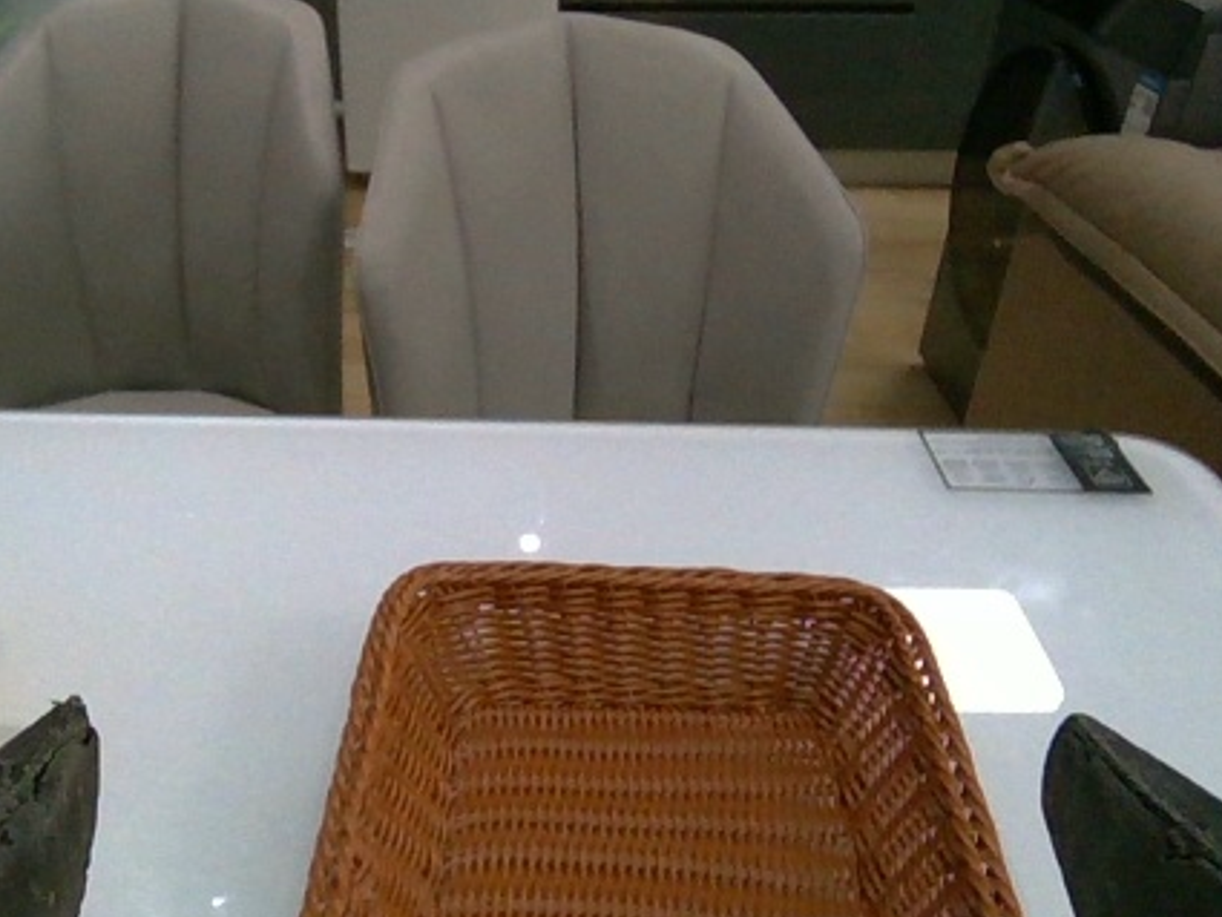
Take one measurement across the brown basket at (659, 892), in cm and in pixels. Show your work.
True span ≈ 24.5 cm
Edges: (316, 861), (1003, 865)
Apparent span = √((1003 - 316)² + (865 - 861)²) = 687 px
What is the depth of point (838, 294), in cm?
103.5
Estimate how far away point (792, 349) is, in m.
1.063
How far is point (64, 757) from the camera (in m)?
0.092
